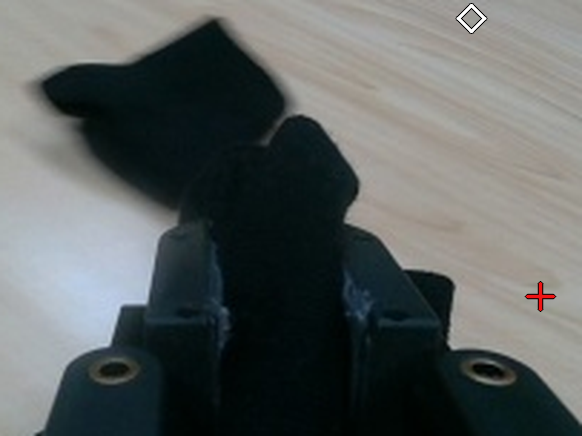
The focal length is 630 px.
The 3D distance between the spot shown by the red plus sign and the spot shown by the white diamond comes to 20 centimeters.
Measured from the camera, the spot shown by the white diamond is 39 centimeters away.
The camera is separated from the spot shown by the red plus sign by 26 centimeters.
